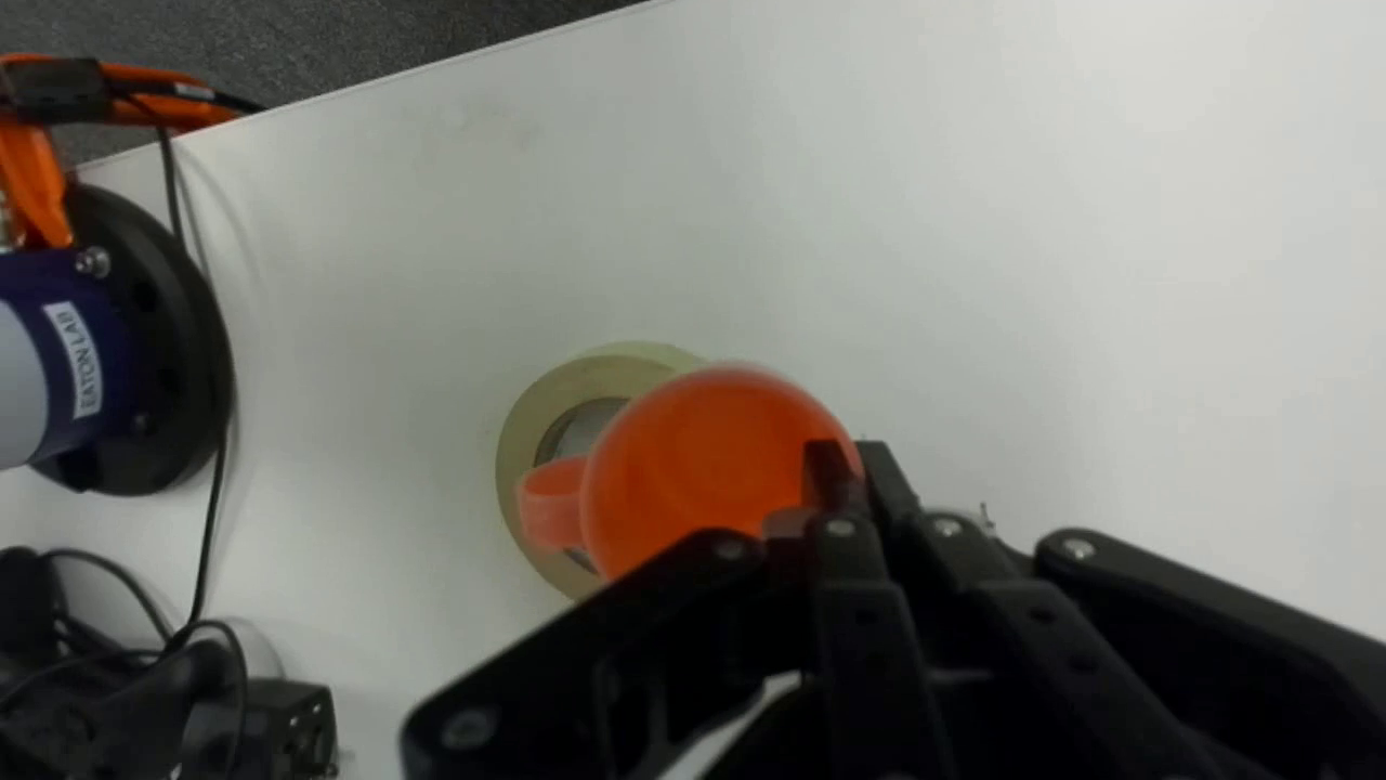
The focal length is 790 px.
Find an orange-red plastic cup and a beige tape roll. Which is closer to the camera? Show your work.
Orange-red plastic cup: at (690, 467), depth: about 18.7 cm
Beige tape roll: at (618, 369), depth: about 30.2 cm
Compare the depths: 18.7 < 30.2
Closer: orange-red plastic cup
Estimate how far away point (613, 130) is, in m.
0.303
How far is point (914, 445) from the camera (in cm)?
30.3
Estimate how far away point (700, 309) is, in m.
0.312
